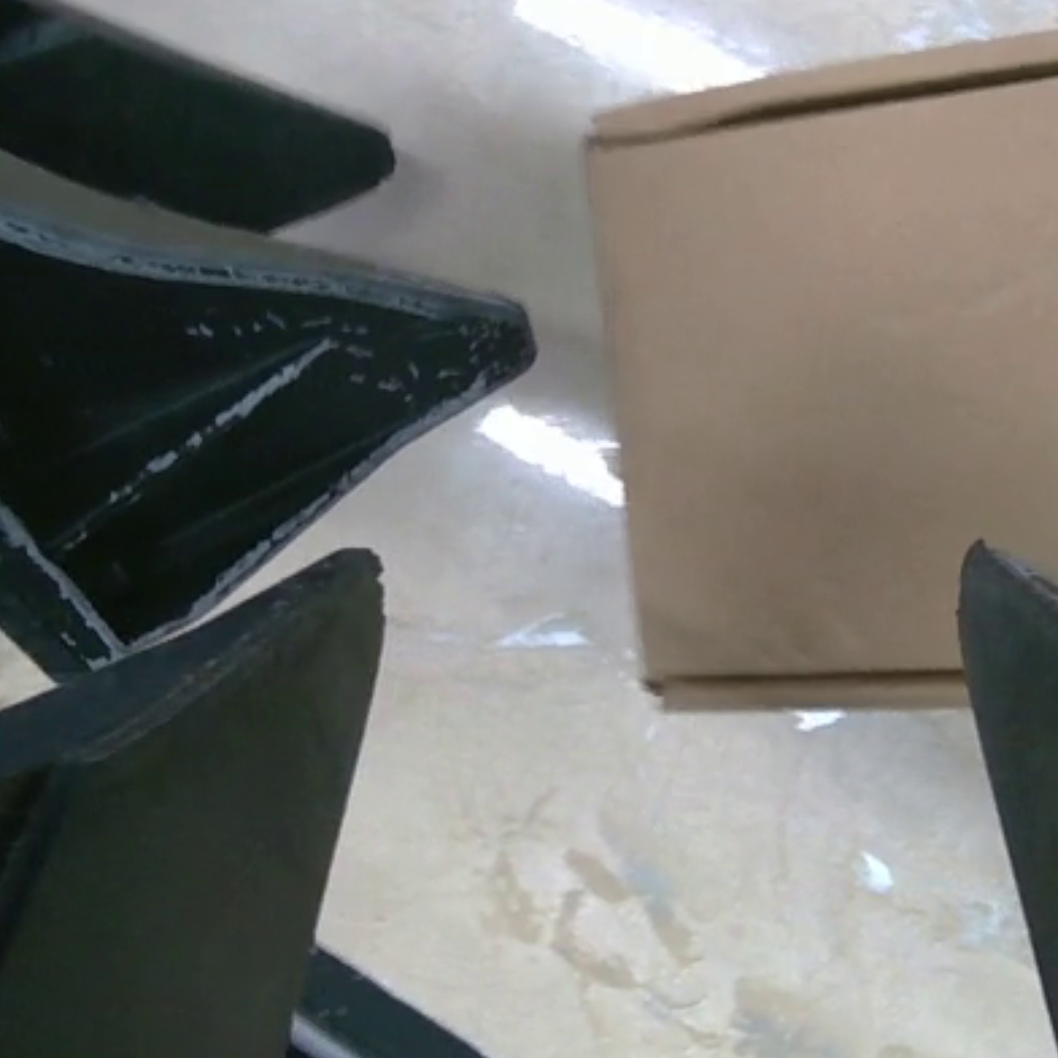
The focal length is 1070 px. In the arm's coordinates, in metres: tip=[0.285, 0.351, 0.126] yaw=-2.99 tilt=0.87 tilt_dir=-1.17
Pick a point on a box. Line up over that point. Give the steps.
Box: pixel (897, 279)
Spot straight below the gripper: (740, 529)
Gap right in the picture ≈ 0.028 m
Gap up in the picture ≈ 0.044 m
Picture right, in the arm's axes = (cos(yaw), sin(yaw)) = (cos(-2.99), sin(-2.99)) = (-0.989, -0.151)
Picture up, in the arm's axes = (-sin(yaw), cos(yaw)) = (0.151, -0.989)
Move = gap right × picture right + gap up × picture up = 0.028 × (-0.989, -0.151) + 0.044 × (0.151, -0.989) = (-0.021, -0.048) m
Goal = tip + move = (0.285, 0.351) + (-0.021, -0.048) = (0.264, 0.303) m
Distance to move = √((-0.021)² + (-0.048)²) = 0.052 m
Lined up before moving (within 0.02 m)? 0.052 ≥ 0.02, so no
